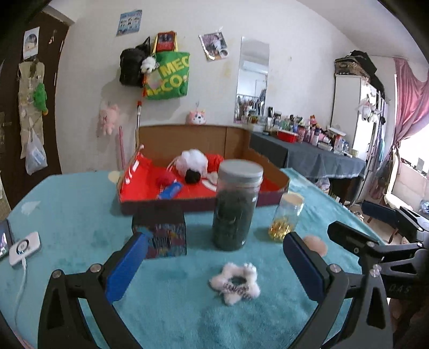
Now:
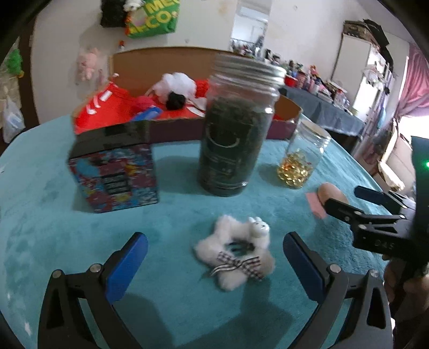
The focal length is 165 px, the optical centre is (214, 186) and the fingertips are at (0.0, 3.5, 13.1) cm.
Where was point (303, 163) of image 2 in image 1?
[284, 226]
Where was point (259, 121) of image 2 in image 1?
[248, 206]
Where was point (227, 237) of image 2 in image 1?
[229, 274]
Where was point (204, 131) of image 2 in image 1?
[215, 209]
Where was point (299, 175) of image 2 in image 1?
[283, 234]
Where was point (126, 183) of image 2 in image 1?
[167, 242]
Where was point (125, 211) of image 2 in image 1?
[164, 259]
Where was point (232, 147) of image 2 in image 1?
[232, 222]
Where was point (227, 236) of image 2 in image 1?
[229, 274]
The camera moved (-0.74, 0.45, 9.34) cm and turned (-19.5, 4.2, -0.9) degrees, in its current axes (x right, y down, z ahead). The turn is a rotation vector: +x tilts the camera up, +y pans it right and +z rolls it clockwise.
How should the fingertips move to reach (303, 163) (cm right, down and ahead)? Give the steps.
Match in image 1: (284, 226)
Lens distortion: too large to triangulate
Depth by eye: about 16.9 cm
Right of the camera: about 10.2 cm
Down from the camera: about -2.6 cm
From the fingertips = (right, down, depth) - fingertips = (10.2, -2.6, 16.9) - (0.0, 3.5, 13.1) = (10.2, -6.1, 3.8) cm
Would the fingertips close on that exact spot? no
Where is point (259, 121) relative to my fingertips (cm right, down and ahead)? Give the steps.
Match in image 1: (248, 206)
Lens distortion: too large to triangulate
Depth by eye: about 11.3 cm
Right of the camera: about 3.3 cm
Down from the camera: about -4.8 cm
From the fingertips = (right, down, depth) - fingertips = (3.3, -4.8, 11.3) - (0.0, 3.5, 13.1) = (3.3, -8.3, -1.8) cm
Would the fingertips close on that exact spot? no
